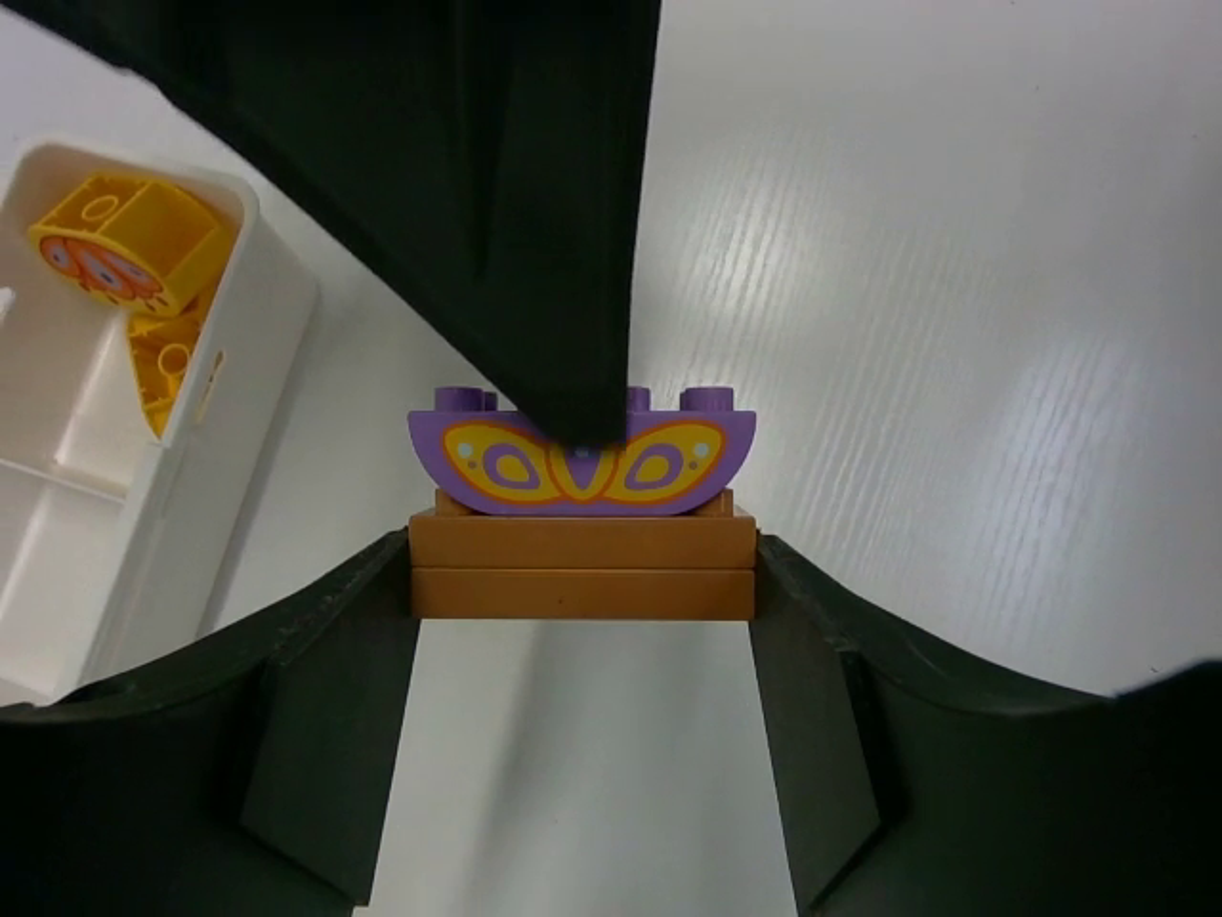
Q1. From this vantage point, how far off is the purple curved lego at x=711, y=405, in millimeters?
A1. about 138 mm

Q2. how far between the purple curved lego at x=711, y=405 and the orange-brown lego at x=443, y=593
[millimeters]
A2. about 60 mm

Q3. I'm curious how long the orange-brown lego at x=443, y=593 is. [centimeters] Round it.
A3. about 6 cm

